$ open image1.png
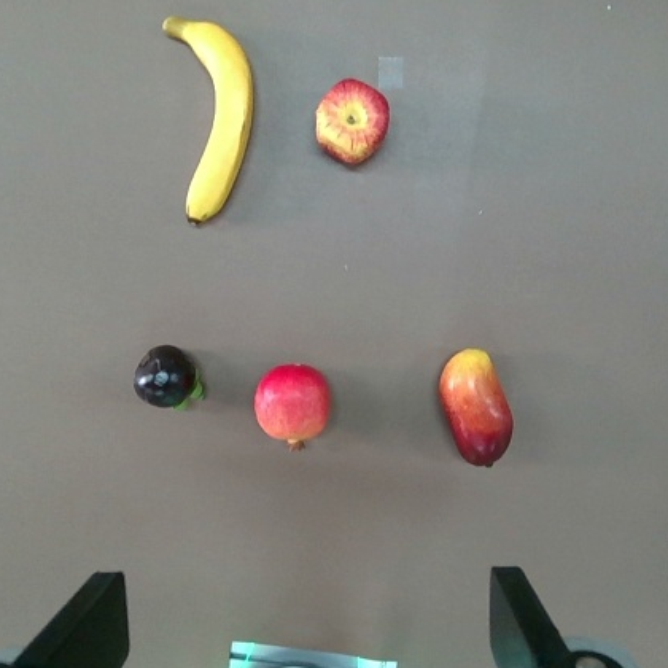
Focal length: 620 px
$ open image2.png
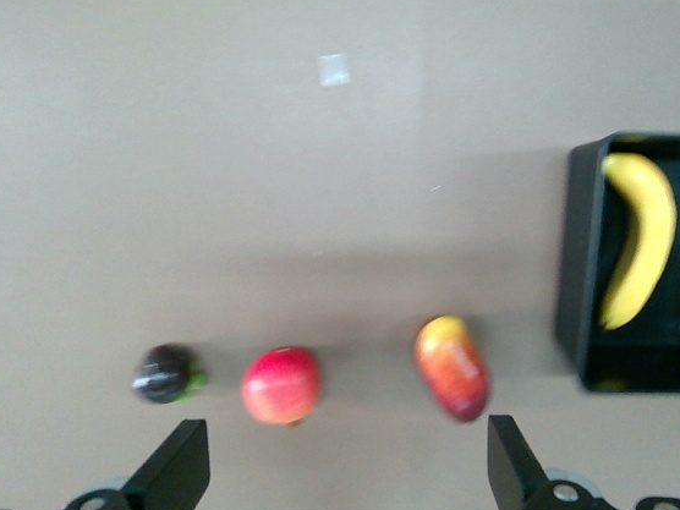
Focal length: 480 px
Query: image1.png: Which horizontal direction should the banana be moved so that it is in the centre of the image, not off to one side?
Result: Right
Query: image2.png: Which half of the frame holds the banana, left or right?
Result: Right
